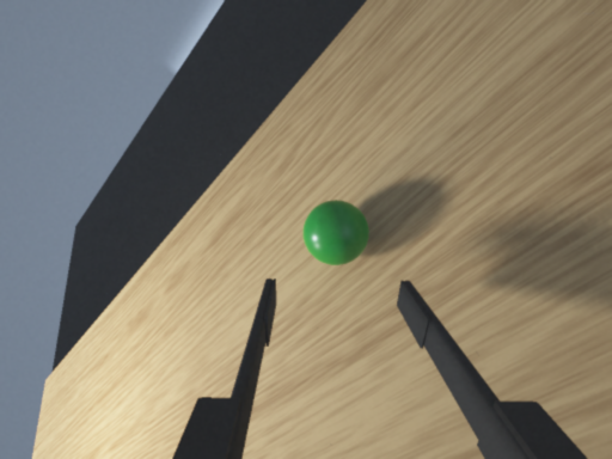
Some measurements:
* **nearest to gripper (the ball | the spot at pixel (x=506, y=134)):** ball
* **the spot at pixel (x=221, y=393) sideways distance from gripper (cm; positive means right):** -14
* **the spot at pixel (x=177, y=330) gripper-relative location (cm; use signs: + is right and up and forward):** (-25, -20, 17)
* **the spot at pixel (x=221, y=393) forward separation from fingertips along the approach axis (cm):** 6
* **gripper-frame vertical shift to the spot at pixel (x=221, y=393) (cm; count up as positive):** -21
